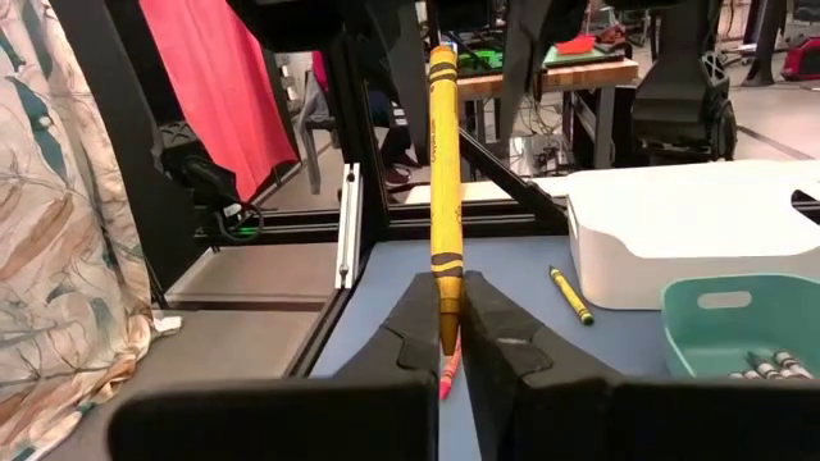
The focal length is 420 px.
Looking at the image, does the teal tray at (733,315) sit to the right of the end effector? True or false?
true
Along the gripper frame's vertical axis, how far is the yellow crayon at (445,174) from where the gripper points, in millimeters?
up by 29 mm
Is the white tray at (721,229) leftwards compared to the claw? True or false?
false
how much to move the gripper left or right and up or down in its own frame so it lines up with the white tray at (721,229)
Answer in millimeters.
right by 273 mm and down by 76 mm
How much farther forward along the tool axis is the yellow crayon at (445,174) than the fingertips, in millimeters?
18 mm
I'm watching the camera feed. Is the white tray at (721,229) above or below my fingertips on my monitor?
above
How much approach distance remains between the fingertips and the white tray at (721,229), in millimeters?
254 mm
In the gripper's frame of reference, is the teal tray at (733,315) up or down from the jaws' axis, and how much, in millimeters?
down by 104 mm
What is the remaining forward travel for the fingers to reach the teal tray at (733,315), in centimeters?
15.6 cm
